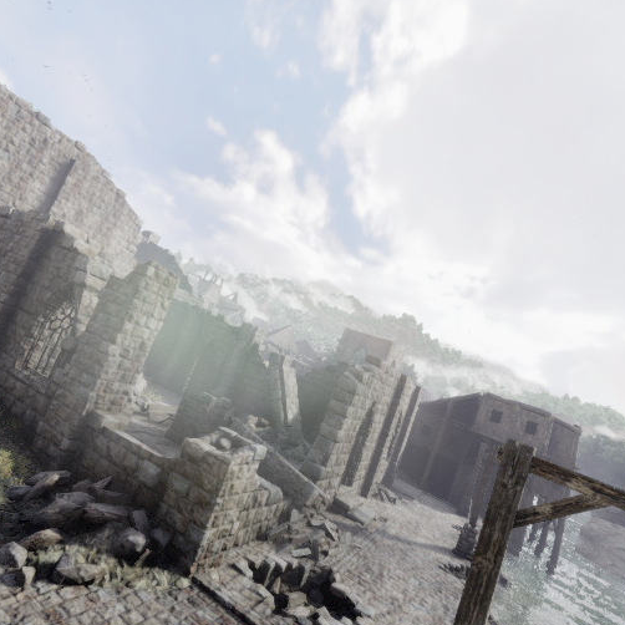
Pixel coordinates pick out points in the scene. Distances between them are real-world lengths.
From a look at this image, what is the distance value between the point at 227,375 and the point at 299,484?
1362 centimetres

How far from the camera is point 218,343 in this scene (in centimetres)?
2707

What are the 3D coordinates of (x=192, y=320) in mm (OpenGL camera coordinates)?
(-8469, -633, -27862)

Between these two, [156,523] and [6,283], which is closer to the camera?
[156,523]

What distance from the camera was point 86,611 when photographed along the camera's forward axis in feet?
20.3

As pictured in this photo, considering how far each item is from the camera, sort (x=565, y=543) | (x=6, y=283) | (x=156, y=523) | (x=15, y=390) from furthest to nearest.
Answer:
1. (x=565, y=543)
2. (x=6, y=283)
3. (x=15, y=390)
4. (x=156, y=523)

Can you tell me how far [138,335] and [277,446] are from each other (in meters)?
11.6

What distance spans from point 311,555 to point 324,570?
22.0 inches

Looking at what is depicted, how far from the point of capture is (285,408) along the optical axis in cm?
2355

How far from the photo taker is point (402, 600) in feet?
35.4

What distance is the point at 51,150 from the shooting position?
72.3 feet

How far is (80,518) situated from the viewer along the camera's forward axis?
777 cm

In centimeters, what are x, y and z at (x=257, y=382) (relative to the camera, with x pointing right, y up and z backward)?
(-351, -450, -2509)

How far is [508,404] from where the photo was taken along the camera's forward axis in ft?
99.2

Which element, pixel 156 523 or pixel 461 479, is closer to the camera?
pixel 156 523

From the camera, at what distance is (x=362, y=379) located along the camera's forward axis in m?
15.7

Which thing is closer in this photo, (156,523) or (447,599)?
(156,523)

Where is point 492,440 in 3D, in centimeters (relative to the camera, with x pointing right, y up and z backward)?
(1333, -954, -2982)

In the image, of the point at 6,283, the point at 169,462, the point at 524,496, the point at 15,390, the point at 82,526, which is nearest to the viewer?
the point at 82,526

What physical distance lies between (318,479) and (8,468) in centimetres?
912

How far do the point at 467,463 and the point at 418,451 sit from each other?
263 inches

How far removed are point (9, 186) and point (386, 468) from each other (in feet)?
87.4

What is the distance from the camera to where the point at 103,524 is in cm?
787
